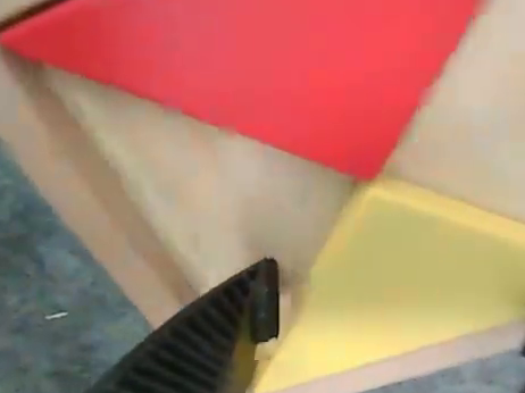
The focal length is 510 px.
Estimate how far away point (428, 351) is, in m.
0.138
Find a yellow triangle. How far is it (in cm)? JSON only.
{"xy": [418, 269], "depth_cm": 12.1}
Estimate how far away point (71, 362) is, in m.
0.145
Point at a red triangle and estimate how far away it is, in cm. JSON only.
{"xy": [300, 38], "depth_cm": 9.4}
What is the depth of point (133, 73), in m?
0.097
